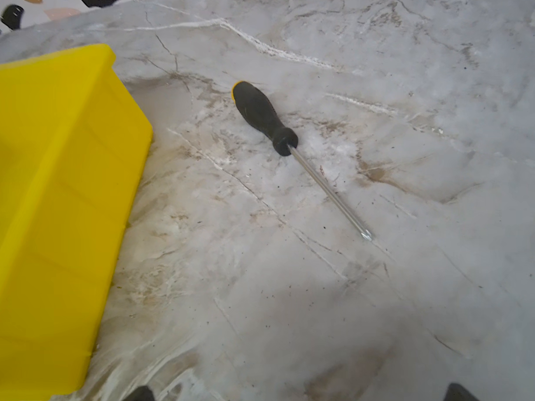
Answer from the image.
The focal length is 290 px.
The side of the image the screwdriver seen at (x=285, y=143) must move toward to reach the bin seen at (x=81, y=245) is the left.
The vertical direction in the picture that takes the screwdriver seen at (x=285, y=143) to the bin seen at (x=81, y=245) is down.
